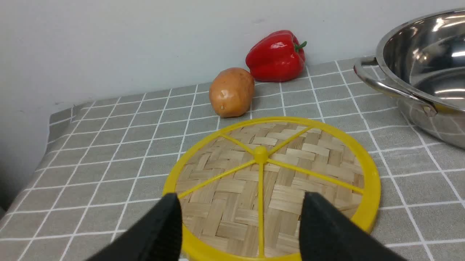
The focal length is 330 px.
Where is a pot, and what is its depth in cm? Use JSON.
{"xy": [419, 58], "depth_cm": 43.7}
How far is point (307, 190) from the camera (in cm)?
30.1
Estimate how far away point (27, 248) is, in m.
0.346
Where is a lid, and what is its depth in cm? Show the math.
Pixel: (241, 178)
Edge pixels: (164, 188), (380, 188)
Size in the image = 380 − 164 = 216 px
Physical size ≈ 21.5 cm
Distance = focal length × physical size / size in the image = 330 × 21.5 / 216 = 32.8 cm
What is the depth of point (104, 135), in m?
0.502
